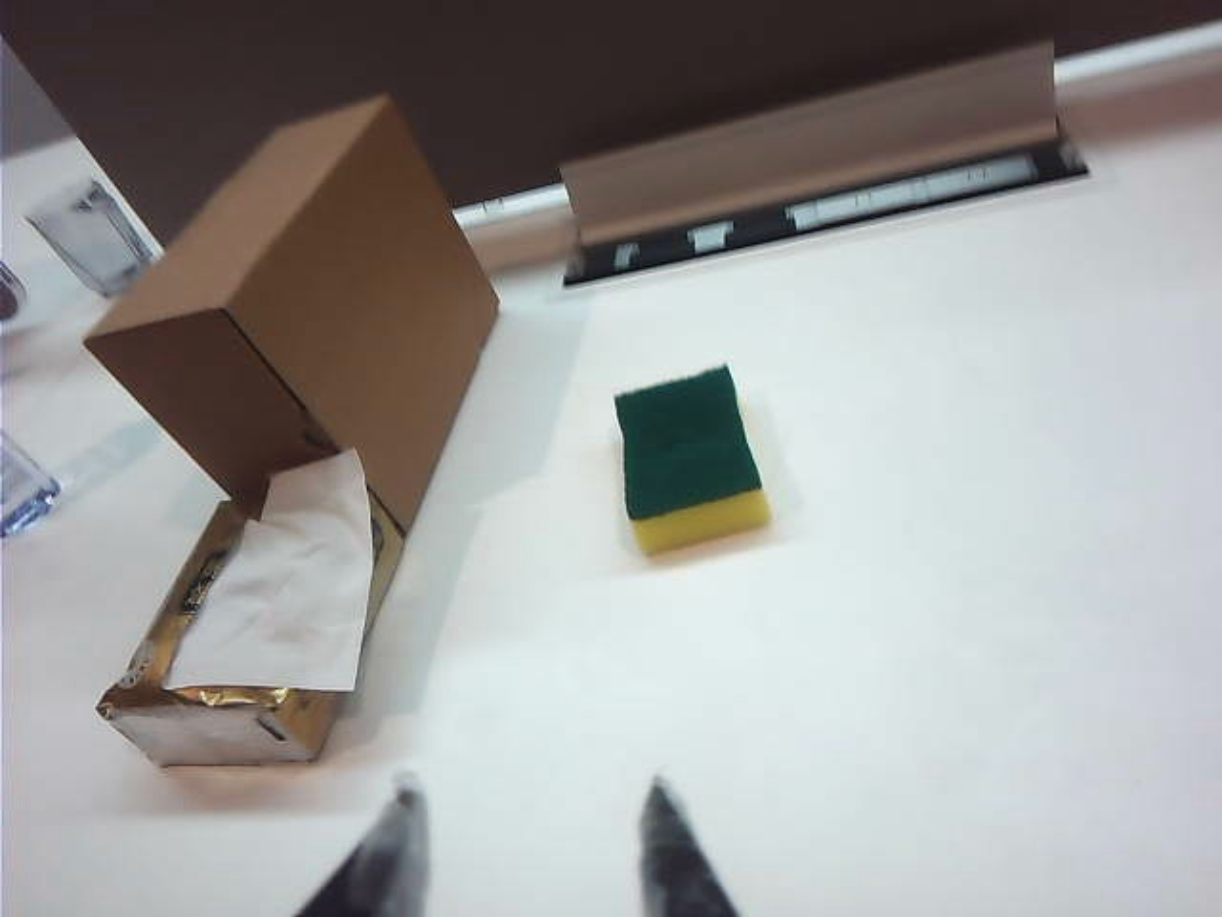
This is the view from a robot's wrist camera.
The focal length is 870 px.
(1) Does a 9cm opening suffice to grasp the sponge at <694, 488> across its width? Yes or no?
Solution: yes
